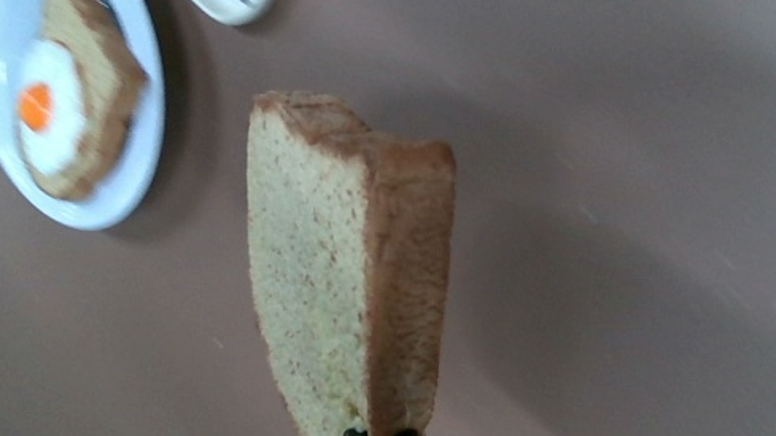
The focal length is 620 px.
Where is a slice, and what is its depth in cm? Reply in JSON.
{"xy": [349, 201], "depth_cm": 13.4}
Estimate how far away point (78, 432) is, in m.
0.591
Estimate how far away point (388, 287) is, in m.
0.129
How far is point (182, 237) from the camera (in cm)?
45.5
